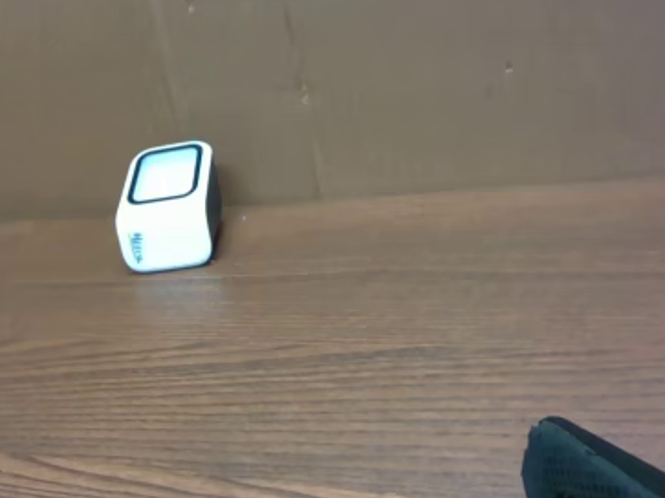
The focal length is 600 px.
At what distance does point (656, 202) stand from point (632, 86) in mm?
104

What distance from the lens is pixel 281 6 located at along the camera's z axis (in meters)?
0.57

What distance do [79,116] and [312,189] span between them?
0.970 feet

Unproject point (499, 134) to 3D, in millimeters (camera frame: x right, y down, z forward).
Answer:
(158, -111, 600)

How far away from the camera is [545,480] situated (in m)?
0.10

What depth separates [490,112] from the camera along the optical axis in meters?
0.59

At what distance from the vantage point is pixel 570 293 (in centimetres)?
44.8

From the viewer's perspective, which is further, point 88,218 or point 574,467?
point 88,218

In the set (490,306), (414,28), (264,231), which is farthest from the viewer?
(264,231)

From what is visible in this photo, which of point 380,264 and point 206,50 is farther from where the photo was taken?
point 206,50

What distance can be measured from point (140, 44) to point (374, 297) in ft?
1.25

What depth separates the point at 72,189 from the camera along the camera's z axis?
731mm

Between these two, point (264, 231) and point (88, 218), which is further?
point (88, 218)

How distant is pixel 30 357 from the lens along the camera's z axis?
459 mm

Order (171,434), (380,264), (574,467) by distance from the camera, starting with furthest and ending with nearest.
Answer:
(380,264)
(171,434)
(574,467)

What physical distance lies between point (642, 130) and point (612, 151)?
0.093 feet

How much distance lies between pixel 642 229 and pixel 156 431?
0.40m

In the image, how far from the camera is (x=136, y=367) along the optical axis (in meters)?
0.43

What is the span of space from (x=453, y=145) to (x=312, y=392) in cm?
32.7

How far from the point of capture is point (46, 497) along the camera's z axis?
331 millimetres

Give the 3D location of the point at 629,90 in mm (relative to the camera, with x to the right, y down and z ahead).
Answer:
(259, -141, 561)

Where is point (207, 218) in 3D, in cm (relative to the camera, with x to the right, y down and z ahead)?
(-11.9, -2.9, 55.5)

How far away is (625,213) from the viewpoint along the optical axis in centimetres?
53.9
